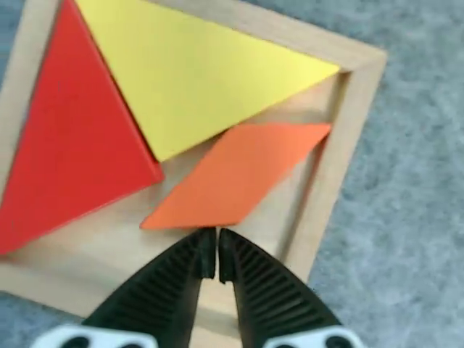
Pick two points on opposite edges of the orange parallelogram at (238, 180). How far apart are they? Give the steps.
True size ≈ 2.4 cm
Opposite edges: (208, 151), (260, 200)
Apparent size = sqrt((260 - 208)^2 + (200 - 151)^2) = 71 px
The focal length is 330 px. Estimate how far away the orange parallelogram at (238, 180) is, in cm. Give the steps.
Depth = focal length * true size / apparent size = 330 * 2.4 / 71 = 11.2 cm
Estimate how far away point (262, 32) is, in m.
0.106
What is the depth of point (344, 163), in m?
0.112
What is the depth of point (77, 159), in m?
0.109
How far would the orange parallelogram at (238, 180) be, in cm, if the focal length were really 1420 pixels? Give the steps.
Depth = focal length * true size / apparent size = 1420 * 2.4 / 71 = 48.0 cm
